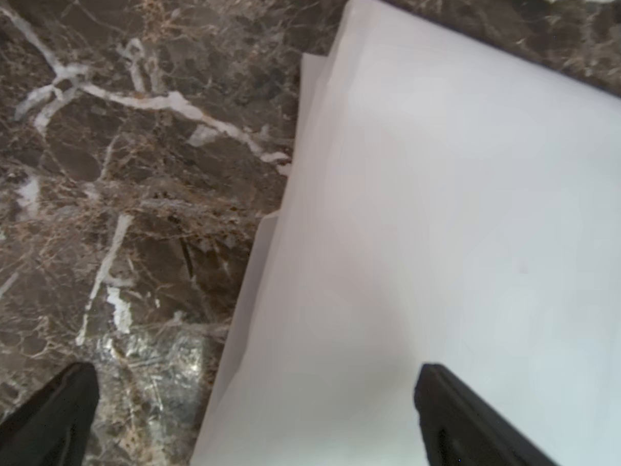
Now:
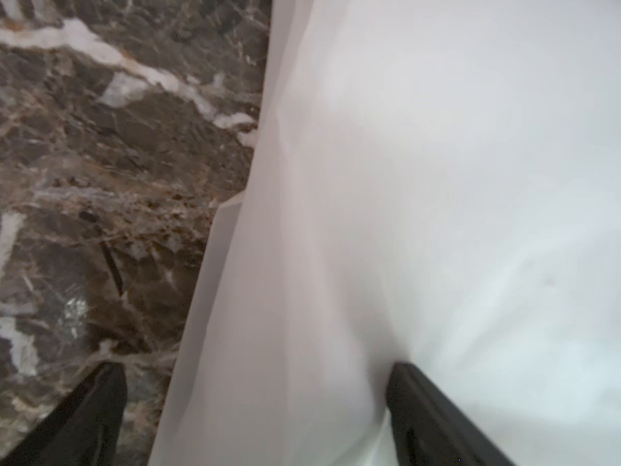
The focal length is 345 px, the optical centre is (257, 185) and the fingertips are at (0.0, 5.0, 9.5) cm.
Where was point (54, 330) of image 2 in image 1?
[144, 300]
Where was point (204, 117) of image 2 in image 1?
[254, 154]
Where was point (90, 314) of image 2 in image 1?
[169, 290]
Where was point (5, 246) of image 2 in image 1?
[119, 237]
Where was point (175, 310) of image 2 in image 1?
[228, 292]
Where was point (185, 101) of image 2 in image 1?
[242, 143]
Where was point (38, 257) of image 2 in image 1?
[138, 246]
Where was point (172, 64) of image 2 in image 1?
[235, 119]
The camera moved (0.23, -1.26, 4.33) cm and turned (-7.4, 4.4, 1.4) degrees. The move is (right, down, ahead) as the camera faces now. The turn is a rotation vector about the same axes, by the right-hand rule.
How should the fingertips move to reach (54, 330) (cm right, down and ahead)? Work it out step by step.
Same point in image 1: (144, 300)
Lens distortion: small
Corrected for the turn = (144, 300) rotated by (7.4, -4.4, -1.4) degrees = (121, 258)
Parallax in y = 258 − 330 = -72 px
Pixels from centre = 258 − 185 = 73 px
Depth = (focal length × move down − pixels from centre × move ahead) / parallax = (345 × (-1.26) − 73 × 4.33) / (-72) = (-434.7 − 316.09) / (-72) = -750.79 / (-72) = 10.4 cm
Right of the camera ≈ -6.2 cm
Down from the camera ≈ 4.1 cm
From the fingertips = (right, down, depth) − fingertips = (-6.2, 4.1, 10.4) − (0.0, 5.0, 9.5) = (-6.2, -0.9, 0.9) cm
Is that point where the fingertips would close? no
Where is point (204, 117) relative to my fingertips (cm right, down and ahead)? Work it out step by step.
Same point in image 1: (254, 154)
Lens distortion: small
Corrected for the turn = (254, 154) rotated by (7.4, -4.4, -1.4) degrees = (226, 108)
Parallax in x = 226 − 204 = 22 px
Pixels from centre = 226 − 257 = -31 px
Depth = (focal length × move right − pixels from centre × move ahead) / parallax = (345 × 0.23 − (-31) × 4.33) / 22 = (79.35 − (-134.23)) / 22 = 213.58 / 22 = 9.7 cm
Right of the camera = (x − centre x) × depth / focal length = (204 − 257) × 9.7 / 345 = -1.5 cm
Down from the camera = (y − centre y) × depth / focal length = (117 − 185) × 9.7 / 345 = -1.9 cm
From the fingertips = (right, down, depth) − fingertips = (-1.5, -1.9, 9.7) − (0.0, 5.0, 9.5) = (-1.5, -6.9, 0.2) cm
Is that point where the fingertips would close? no
